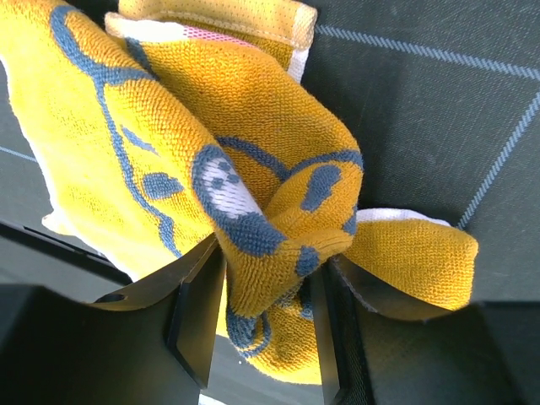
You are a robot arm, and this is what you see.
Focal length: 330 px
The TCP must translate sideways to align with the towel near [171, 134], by 1.1 inches to the left.
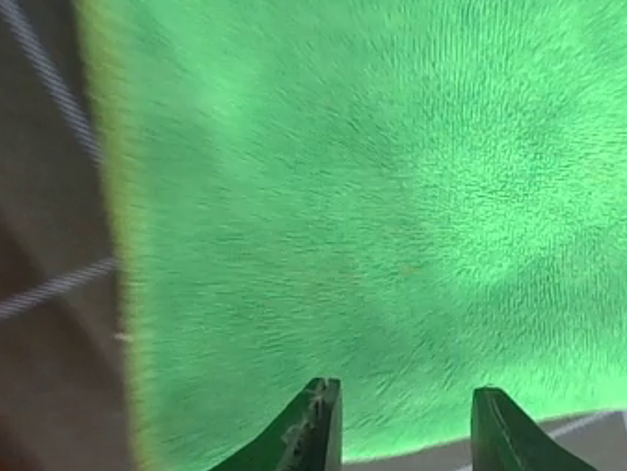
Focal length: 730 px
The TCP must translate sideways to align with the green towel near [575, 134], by 1.6 inches to the right.
